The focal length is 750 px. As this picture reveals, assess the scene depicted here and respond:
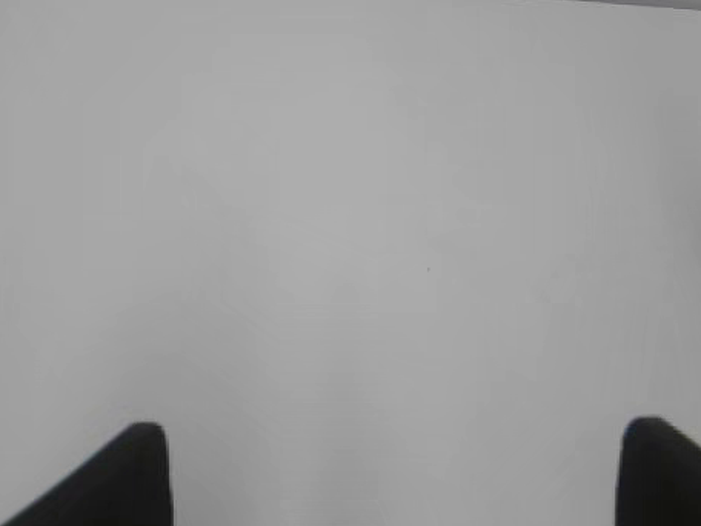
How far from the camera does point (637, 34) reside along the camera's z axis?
65.9 centimetres

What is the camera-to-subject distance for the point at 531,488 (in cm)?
37.9

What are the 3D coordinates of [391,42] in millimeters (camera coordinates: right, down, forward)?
(34, -184, 628)

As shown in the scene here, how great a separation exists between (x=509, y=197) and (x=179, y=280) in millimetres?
227

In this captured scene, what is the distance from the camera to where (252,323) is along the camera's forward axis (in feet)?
1.424

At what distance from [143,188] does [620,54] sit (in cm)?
41.1

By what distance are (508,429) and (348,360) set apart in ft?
0.308

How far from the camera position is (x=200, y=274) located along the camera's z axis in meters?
0.455

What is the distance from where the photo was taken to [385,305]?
448mm

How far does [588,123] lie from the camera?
22.62 inches

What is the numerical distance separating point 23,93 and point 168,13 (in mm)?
144

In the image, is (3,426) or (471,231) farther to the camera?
(471,231)

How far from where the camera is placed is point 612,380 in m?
0.423

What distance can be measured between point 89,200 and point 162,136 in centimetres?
7.5

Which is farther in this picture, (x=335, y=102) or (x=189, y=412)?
(x=335, y=102)

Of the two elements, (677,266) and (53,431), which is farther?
(677,266)

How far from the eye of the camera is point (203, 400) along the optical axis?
0.400 m

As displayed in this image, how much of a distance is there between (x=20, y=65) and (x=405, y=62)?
0.291 meters

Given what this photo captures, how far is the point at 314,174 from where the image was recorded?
20.41 inches

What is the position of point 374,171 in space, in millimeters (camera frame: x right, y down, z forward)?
(17, -64, 525)

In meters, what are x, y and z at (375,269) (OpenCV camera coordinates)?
(0.016, 0.004, 0.466)
